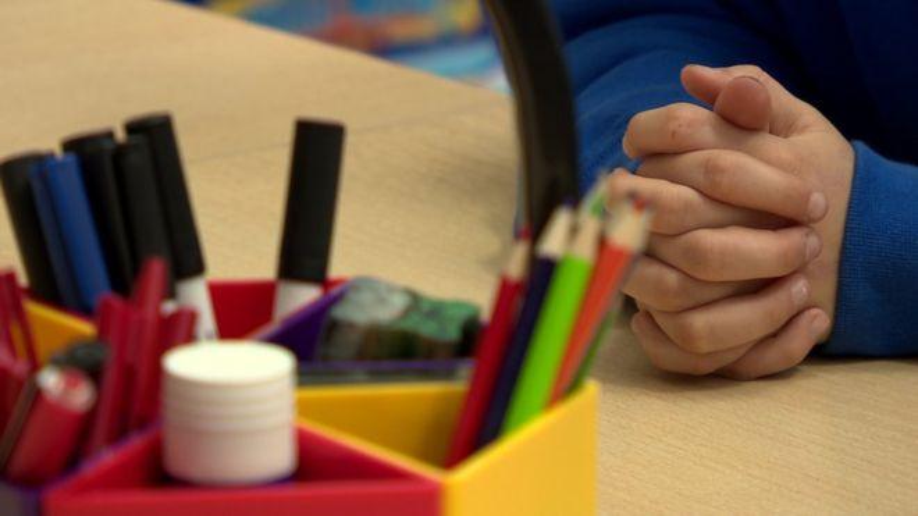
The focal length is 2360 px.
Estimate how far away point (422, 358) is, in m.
0.854
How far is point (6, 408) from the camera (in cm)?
81.7
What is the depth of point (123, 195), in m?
0.866
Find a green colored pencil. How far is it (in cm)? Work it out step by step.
Location: (554, 327)
Edge pixels: (506, 433), (593, 216)
Span in the image = √((593 - 506)² + (433 - 216)²) = 234 px
Actual span ≈ 7.8 cm
Depth = focal length · actual span / span in the image = 2360 · 7.8 / 234 = 78.7 cm
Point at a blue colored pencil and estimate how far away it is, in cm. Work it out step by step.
Location: (527, 320)
Edge pixels: (483, 445), (564, 206)
Span in the image = √((564 - 483)² + (445 - 206)²) = 252 px
Actual span ≈ 8.4 cm
Depth = focal length · actual span / span in the image = 2360 · 8.4 / 252 = 78.7 cm
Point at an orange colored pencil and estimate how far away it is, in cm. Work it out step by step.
Location: (602, 287)
Edge pixels: (554, 402), (637, 205)
Span in the image = √((637 - 554)² + (402 - 205)²) = 214 px
Actual span ≈ 7.1 cm
Depth = focal length · actual span / span in the image = 2360 · 7.1 / 214 = 78.3 cm
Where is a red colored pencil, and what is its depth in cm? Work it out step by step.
Location: (491, 353)
Edge pixels: (452, 465), (525, 237)
Span in the image = √((525 - 452)² + (465 - 237)²) = 239 px
Actual span ≈ 8.2 cm
Depth = focal length · actual span / span in the image = 2360 · 8.2 / 239 = 81.0 cm
